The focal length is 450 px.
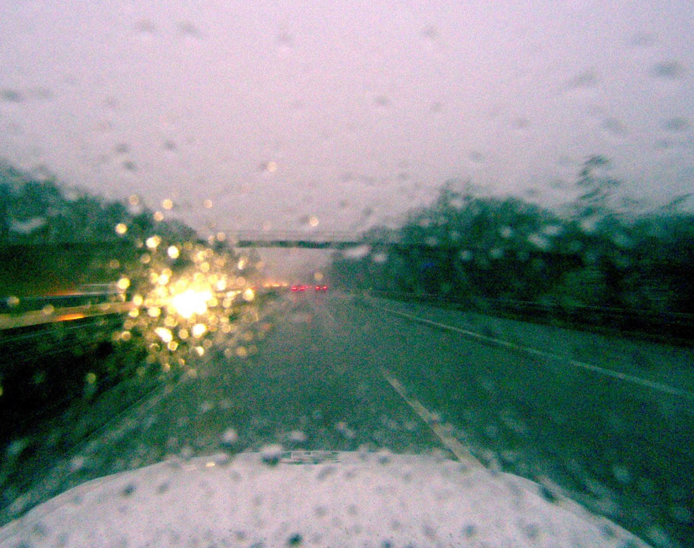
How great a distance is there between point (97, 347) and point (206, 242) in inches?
1343

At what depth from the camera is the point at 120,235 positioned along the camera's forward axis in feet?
133

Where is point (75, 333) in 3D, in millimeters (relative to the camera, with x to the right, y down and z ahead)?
(-4666, 1004, 7200)

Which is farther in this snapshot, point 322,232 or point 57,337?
point 322,232

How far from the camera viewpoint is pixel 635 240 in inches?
1536

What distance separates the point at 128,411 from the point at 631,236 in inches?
1675

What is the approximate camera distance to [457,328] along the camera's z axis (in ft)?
51.7

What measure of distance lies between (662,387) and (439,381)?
3.10m

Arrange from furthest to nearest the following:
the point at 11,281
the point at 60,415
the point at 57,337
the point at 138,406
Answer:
the point at 11,281
the point at 57,337
the point at 138,406
the point at 60,415

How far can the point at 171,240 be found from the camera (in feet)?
134

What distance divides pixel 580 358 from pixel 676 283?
130ft

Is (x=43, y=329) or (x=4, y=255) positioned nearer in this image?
(x=43, y=329)

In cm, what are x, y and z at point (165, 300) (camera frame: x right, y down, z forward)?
(-570, 82, 1350)

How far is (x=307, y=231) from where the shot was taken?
42309mm

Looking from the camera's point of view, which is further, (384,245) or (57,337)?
(384,245)

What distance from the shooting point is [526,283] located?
4823cm

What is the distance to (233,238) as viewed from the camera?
41685 millimetres

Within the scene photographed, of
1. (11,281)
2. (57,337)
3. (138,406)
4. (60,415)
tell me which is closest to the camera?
(60,415)

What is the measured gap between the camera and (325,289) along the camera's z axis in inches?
2995

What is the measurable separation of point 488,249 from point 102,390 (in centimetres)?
4039

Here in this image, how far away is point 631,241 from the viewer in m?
39.3

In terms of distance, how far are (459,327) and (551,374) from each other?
8103mm

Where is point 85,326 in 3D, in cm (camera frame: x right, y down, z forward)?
(-470, 93, 756)
